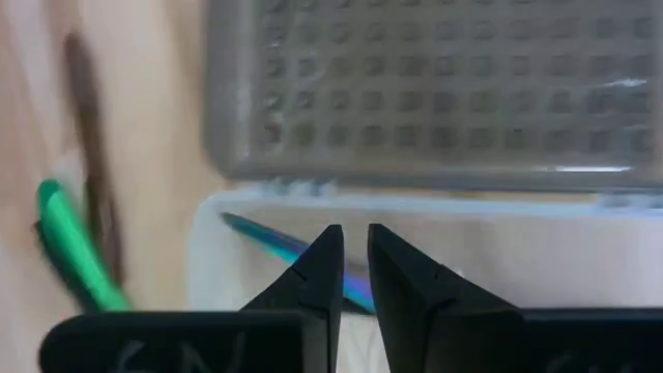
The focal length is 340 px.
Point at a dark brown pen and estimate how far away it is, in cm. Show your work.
Pixel: (105, 228)
Endpoints: (75, 34), (111, 273)
Size in pixels = sqrt((111 - 75)**2 + (273 - 34)**2) = 242 px
Physical size ~ 13.6 cm
Depth = focal length * physical size / size in pixels = 340 * 13.6 / 242 = 19.1 cm
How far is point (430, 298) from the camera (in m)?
0.062
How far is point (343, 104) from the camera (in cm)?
16.7
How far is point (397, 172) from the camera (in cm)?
16.4
